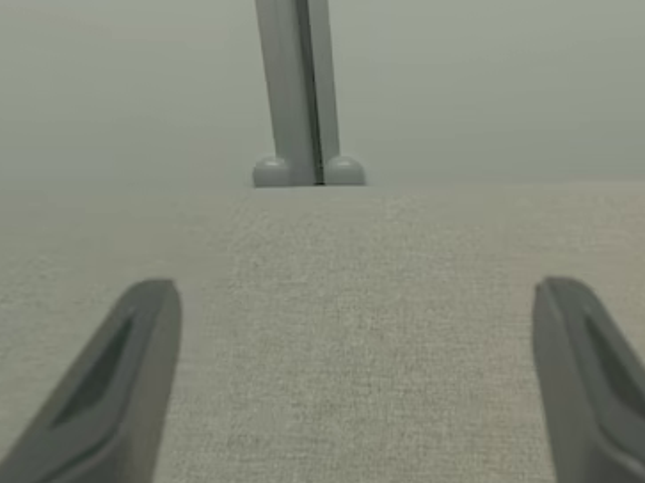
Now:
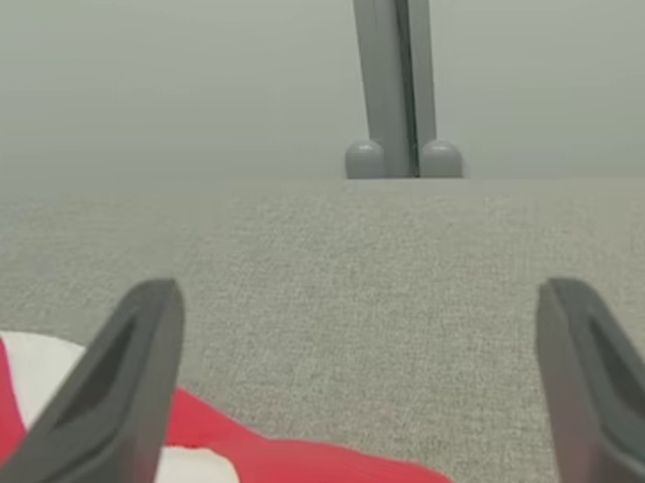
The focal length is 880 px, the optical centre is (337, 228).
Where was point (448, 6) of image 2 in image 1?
[348, 29]
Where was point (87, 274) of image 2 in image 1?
[3, 273]
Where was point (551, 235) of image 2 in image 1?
[436, 231]
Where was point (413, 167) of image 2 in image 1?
[317, 179]
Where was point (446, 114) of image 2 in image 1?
[348, 133]
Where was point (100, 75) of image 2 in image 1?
[10, 94]
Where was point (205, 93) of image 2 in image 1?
[115, 112]
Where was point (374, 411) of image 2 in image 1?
[274, 382]
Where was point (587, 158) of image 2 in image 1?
[480, 172]
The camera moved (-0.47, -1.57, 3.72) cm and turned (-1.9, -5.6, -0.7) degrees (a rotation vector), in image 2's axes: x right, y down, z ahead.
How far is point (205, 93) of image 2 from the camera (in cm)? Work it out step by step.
In image 1: (115, 112)
Lens distortion: small
Corrected for the turn = (115, 112) rotated by (1.9, 5.6, 0.7) degrees = (205, 83)
Parallax in y = 83 - 93 = -10 px
Pixels from centre = 83 - 228 = -145 px
Depth = (focal length * move down - pixels from centre * move ahead) / parallax = (880 * (-1.57) - (-145) * 3.72) / (-10) = (-1381.6 - (-539.4)) / (-10) = -842.2 / (-10) = 84.2 cm
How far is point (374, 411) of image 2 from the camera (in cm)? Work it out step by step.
In image 1: (274, 382)
Lens distortion: small
Corrected for the turn = (274, 382) rotated by (1.9, 5.6, 0.7) degrees = (359, 351)
Parallax in y = 351 - 411 = -60 px
Pixels from centre = 351 - 228 = 123 px
Depth = (focal length * move down - pixels from centre * move ahead) / parallax = (880 * (-1.57) - 123 * 3.72) / (-60) = (-1381.6 - 457.56) / (-60) = -1839.16 / (-60) = 30.7 cm
